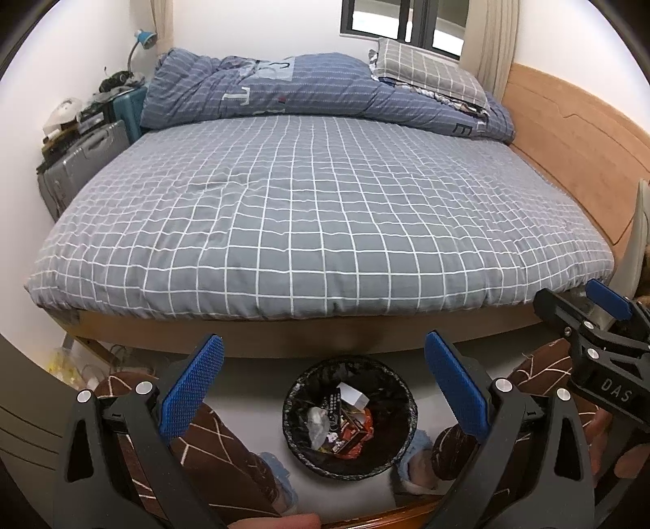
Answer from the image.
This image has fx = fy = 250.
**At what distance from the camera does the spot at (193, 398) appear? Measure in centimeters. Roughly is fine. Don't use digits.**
eight centimetres

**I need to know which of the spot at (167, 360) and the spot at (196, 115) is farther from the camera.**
the spot at (196, 115)

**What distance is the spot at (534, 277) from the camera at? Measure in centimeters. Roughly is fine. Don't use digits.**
forty centimetres

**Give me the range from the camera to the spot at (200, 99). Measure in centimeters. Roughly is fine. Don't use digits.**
eighty-three centimetres

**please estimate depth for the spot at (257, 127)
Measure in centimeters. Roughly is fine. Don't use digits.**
eighty-five centimetres

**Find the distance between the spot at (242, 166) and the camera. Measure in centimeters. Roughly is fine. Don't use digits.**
fifty-seven centimetres

